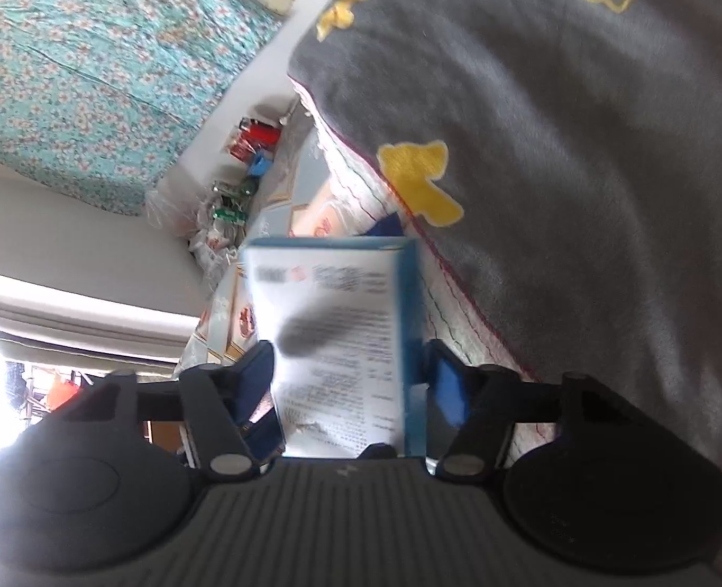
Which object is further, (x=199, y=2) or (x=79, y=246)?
(x=79, y=246)

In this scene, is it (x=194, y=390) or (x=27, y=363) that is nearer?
(x=194, y=390)

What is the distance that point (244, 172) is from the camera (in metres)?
1.812

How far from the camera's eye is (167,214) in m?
1.806

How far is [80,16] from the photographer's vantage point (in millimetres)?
943

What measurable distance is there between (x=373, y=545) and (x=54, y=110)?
1.931 metres

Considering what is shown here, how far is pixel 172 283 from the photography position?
1.724 m

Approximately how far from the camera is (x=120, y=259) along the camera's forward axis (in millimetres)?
1602

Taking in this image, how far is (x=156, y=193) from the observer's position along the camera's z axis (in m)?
1.716

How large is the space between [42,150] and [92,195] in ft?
1.200

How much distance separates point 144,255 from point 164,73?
2.844 feet

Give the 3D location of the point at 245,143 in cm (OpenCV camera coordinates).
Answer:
(-53.5, -68.9, 168.1)

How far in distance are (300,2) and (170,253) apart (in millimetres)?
1328

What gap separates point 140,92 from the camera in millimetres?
1316

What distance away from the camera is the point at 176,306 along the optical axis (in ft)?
5.484

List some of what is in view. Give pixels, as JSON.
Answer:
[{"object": "carton", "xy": [342, 315]}]

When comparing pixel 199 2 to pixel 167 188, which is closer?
pixel 199 2

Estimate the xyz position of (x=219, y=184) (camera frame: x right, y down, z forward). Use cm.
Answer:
(-67.6, -51.5, 175.9)
